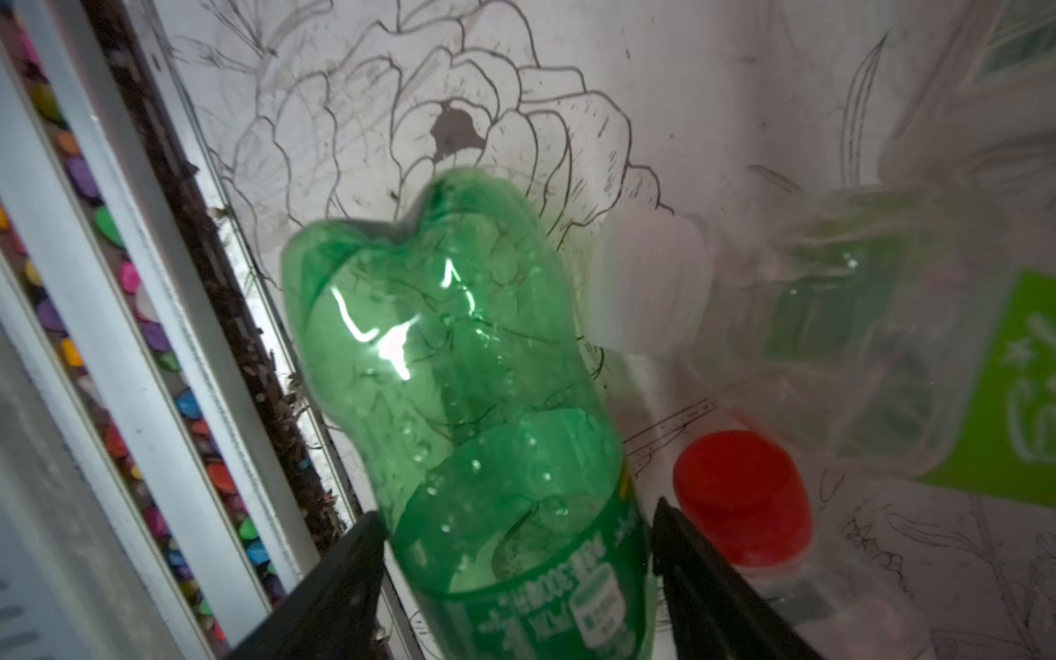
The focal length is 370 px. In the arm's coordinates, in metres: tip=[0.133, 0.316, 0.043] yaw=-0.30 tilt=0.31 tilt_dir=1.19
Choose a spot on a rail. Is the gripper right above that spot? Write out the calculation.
Rail: pixel (132, 344)
Going straight down, the gripper lands at: (521, 535)
Error right in the image ~ -0.128 m
Error up in the image ~ 0.038 m
Image right, in the arm's axes = (cos(yaw), sin(yaw)) = (cos(-0.30), sin(-0.30)) = (0.955, -0.296)
Image up, in the arm's axes = (-sin(yaw), cos(yaw)) = (0.296, 0.955)
Move = error right * image right + error up * image up = -0.128 * (0.955, -0.296) + 0.038 * (0.296, 0.955) = (-0.111, 0.074) m
Target = tip + move = (0.133, 0.316) + (-0.111, 0.074) = (0.022, 0.390) m
Length of the move = sqrt((-0.111)**2 + 0.074**2) = 0.133 m
Lined up (within 0.02 m)? 0.133 >= 0.02, so no
